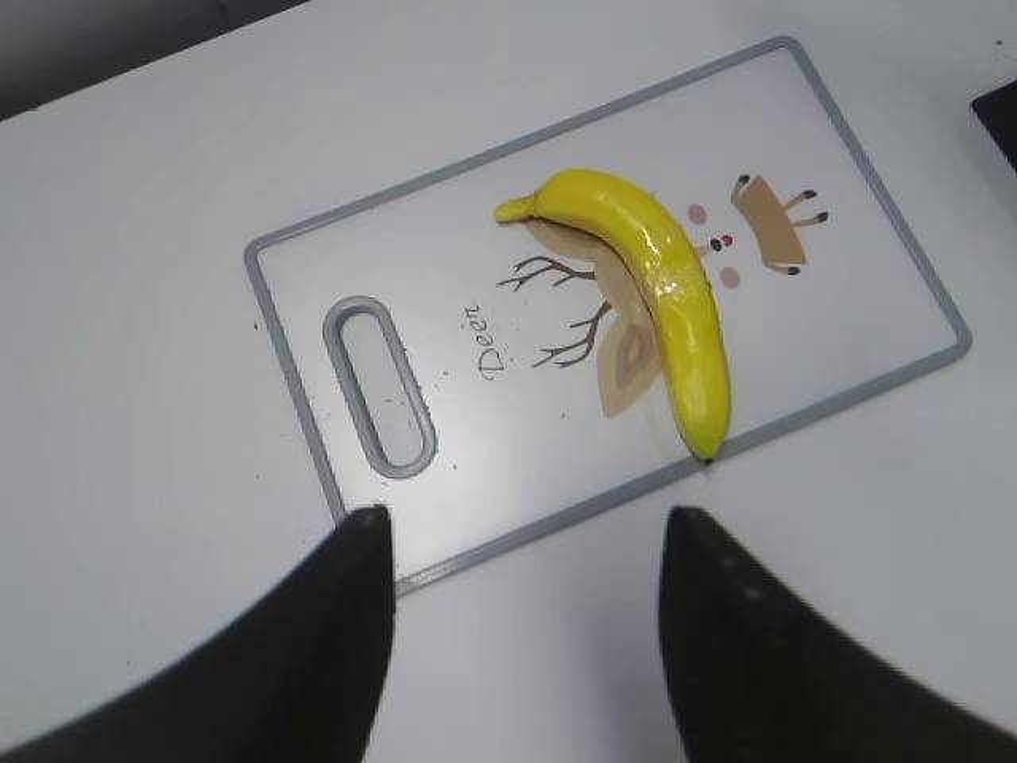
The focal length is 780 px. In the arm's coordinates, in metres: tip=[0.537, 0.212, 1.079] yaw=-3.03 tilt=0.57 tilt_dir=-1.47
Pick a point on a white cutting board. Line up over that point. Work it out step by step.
White cutting board: at (531, 460)
Spot straight below the gripper: (514, 537)
Gap right in the image ≈ 0.009 m
Gap up in the image ≈ 0.040 m
Image right, in the arm's axes = (cos(yaw), sin(yaw)) = (cos(-3.03), sin(-3.03)) = (-0.994, -0.111)
Image up, in the arm's axes = (-sin(yaw), cos(yaw)) = (0.111, -0.994)
Move = gap right * image right + gap up * image up = 0.009 * (-0.994, -0.111) + 0.040 * (0.111, -0.994) = (-0.005, -0.041) m
New position = tip + move = (0.537, 0.212) + (-0.005, -0.041) = (0.532, 0.171) m
Distance to move = sqrt((-0.005)^2 + (-0.041)^2) = 0.041 m
Lined up before the move (within 0.02 m)? 0.041 >= 0.02, so no
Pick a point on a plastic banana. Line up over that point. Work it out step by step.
Plastic banana: at (595, 202)
Spot straight below the gripper: (514, 537)
Gap right in the image ≈ 0.041 m
Gap up in the image ≈ 0.176 m
Image right, in the arm's axes = (cos(yaw), sin(yaw)) = (cos(-3.03), sin(-3.03)) = (-0.994, -0.111)
Image up, in the arm's axes = (-sin(yaw), cos(yaw)) = (0.111, -0.994)
Move = gap right * image right + gap up * image up = 0.041 * (-0.994, -0.111) + 0.176 * (0.111, -0.994) = (-0.021, -0.179) m
New position = tip + move = (0.537, 0.212) + (-0.021, -0.179) = (0.516, 0.033) m
Distance to move = sqrt((-0.021)^2 + (-0.179)^2) = 0.180 m
Lined up before the move (within 0.02 m)? 0.180 >= 0.02, so no
